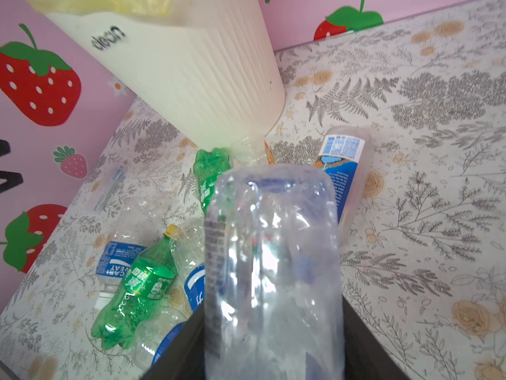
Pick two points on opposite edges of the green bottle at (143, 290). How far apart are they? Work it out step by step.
Physical size ≈ 5.8 cm
Opposite edges: (124, 277), (160, 301)
Size in the image = √((160 − 124)² + (301 − 277)²) = 43 px
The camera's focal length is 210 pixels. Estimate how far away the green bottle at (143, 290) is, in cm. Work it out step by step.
Depth = focal length × physical size ÷ size in the image = 210 × 5.8 ÷ 43 = 28.3 cm
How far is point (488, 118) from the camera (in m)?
0.27
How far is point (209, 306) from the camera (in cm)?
7.6
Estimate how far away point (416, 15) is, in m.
0.40
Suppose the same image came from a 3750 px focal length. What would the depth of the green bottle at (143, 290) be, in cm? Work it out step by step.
Depth = focal length × physical size ÷ size in the image = 3750 × 5.8 ÷ 43 = 505.8 cm
